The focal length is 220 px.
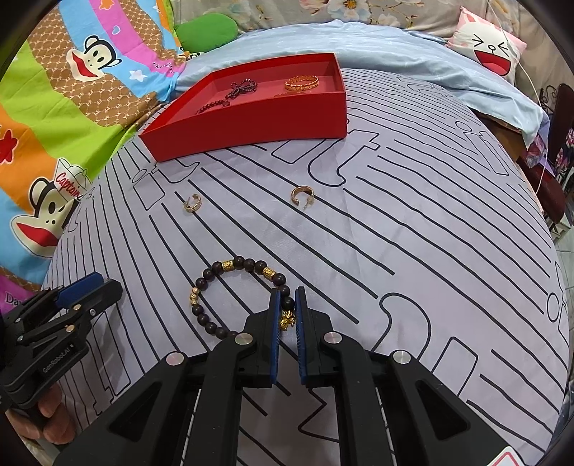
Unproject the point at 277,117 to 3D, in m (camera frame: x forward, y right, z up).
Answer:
(0.186, -0.010, 0.116)

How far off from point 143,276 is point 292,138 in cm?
19.0

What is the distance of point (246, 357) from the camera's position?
2.81 inches

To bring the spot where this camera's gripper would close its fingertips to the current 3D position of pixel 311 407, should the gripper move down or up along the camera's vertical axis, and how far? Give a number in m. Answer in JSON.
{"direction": "down", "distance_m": 0.051}

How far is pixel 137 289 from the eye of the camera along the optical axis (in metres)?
0.15

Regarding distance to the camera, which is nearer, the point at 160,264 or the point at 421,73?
the point at 160,264

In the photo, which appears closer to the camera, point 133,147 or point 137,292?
point 137,292

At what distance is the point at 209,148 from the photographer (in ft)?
0.74

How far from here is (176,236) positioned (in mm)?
173

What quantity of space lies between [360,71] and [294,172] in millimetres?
334

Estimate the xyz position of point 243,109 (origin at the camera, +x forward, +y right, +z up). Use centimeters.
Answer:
(17.9, -4.3, 12.3)

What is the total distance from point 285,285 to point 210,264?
0.06 m

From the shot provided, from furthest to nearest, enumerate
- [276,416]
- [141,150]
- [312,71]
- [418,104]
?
[312,71]
[141,150]
[418,104]
[276,416]

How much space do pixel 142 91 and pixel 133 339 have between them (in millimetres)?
645

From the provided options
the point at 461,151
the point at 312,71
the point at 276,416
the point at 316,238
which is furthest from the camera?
the point at 312,71

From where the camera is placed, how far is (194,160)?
8.94 inches

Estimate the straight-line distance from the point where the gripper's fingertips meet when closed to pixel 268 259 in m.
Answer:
0.03

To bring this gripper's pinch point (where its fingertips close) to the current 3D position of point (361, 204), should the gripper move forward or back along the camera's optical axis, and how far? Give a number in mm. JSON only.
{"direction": "forward", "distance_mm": 27}

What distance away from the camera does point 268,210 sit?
0.552 feet

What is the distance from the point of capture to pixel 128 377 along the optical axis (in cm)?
11.0

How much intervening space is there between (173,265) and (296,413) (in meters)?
0.14

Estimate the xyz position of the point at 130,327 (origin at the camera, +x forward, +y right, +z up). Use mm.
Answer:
(133, -125, -68)

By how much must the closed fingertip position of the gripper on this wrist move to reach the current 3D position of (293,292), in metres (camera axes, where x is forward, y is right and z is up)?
(0.002, 0.002, 0.005)

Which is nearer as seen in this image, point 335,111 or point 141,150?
point 335,111

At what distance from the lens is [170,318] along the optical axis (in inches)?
5.27

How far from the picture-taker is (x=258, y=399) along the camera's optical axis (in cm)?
9.9

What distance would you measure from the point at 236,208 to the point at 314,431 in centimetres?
16.6
